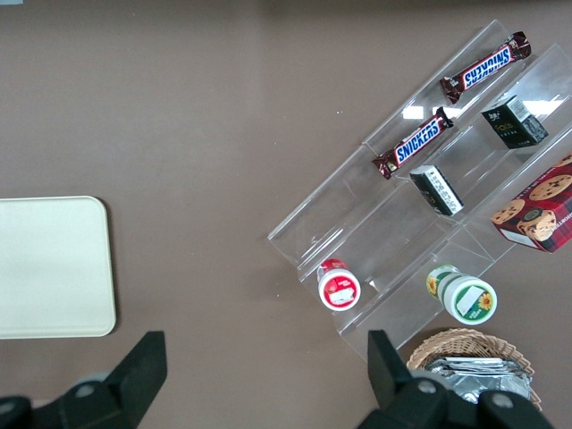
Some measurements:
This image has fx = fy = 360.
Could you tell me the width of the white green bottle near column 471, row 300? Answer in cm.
4.5
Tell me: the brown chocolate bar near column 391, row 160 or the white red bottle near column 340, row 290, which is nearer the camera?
white red bottle
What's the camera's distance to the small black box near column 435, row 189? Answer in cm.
45.5
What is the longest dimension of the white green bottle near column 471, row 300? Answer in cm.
8.5
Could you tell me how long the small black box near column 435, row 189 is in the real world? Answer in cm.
7.7
